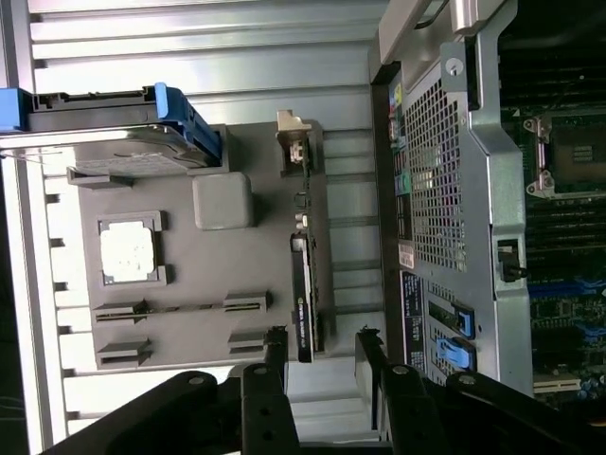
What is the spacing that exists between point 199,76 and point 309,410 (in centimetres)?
32.0

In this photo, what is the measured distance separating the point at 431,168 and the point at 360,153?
0.347ft

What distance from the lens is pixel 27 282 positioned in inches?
13.32

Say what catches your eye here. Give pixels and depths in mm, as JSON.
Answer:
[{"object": "gpu", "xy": [303, 284], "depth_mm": 258}, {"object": "silver bracket", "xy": [295, 142], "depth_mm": 252}]

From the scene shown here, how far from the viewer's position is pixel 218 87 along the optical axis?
334 mm

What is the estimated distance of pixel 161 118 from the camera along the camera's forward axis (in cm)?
17.1

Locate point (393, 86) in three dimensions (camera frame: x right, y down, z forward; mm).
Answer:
(75, -120, 306)

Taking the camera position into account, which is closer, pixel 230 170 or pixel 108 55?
pixel 230 170

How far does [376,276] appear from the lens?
0.338 meters

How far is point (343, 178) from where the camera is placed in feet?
1.102

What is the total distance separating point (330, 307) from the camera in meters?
0.335

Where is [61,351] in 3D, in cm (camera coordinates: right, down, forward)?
(-22.3, 11.0, 34.0)

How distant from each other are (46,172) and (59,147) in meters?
0.189

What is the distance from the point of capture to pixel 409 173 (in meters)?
0.283

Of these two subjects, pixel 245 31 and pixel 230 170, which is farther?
pixel 245 31

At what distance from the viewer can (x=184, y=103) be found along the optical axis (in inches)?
7.22

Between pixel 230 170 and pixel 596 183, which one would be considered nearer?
pixel 230 170

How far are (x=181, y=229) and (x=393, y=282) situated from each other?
0.192 m
